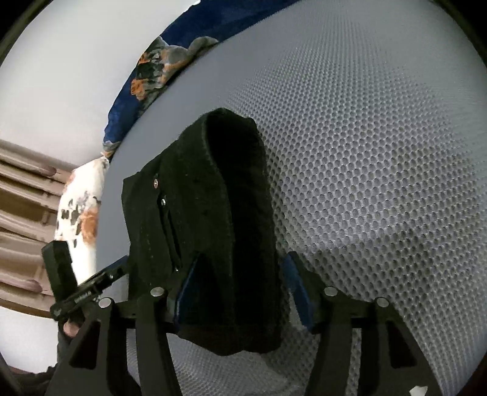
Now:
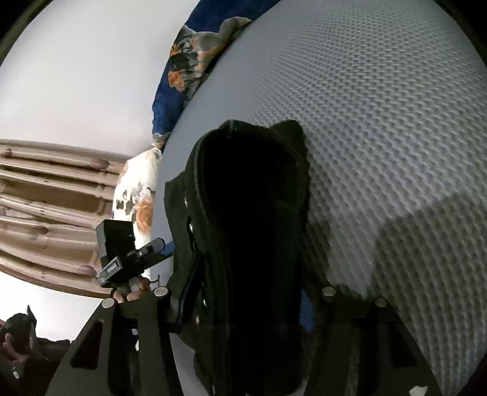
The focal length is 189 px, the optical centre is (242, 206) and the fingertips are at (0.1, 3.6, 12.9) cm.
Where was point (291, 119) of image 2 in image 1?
[250, 117]
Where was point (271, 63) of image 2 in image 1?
[230, 79]
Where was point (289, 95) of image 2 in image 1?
[245, 102]
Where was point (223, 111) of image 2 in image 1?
[178, 120]
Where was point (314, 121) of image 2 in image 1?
[265, 120]
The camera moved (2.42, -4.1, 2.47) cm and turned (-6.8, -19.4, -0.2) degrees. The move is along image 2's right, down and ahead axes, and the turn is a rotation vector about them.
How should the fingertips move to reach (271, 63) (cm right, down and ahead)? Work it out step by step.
In image 1: (230, 79)
Lens distortion: too large to triangulate
Estimated depth ≈ 16.7 cm
Right of the camera ≈ 3.3 cm
Down from the camera ≈ -16.3 cm
From the fingertips = (right, down, depth) - fingertips = (3.3, -16.3, 16.7) - (0.1, 3.6, 12.9) = (3.2, -19.9, 3.8) cm
Would closing now pinch that exact spot? no
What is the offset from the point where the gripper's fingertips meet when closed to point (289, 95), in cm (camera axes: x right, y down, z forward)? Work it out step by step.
In image 1: (245, 102)
Lens distortion: significant, but it mostly cancels in the depth
Corrected for the turn = (245, 102) rotated by (6.8, 19.4, 0.2) degrees = (316, 62)
Shift in y = 62 - 95 = -33 px
Pixels from centre = 62 - 206 = -144 px
Depth = (focal length * move down - pixels from centre * move ahead) / shift = (189 * (-4.1) - (-144) * 2.47) / (-33) = (-774.9 - (-355.68)) / (-33) = -419.22 / (-33) = 12.7 cm
Right of the camera ≈ 3.7 cm
Down from the camera ≈ -8.8 cm
From the fingertips = (right, down, depth) - fingertips = (3.7, -8.8, 12.7) - (0.1, 3.6, 12.9) = (3.6, -12.4, -0.2) cm
Would closing now pinch that exact spot? no
